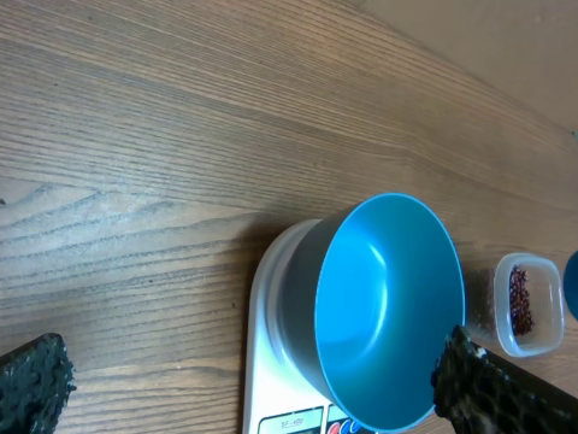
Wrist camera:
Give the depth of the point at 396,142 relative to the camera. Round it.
around 19 inches
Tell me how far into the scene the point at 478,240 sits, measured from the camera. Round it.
around 23 inches
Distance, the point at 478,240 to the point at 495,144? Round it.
around 7 inches
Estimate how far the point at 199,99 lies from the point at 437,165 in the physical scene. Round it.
around 13 inches
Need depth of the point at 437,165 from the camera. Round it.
around 21 inches
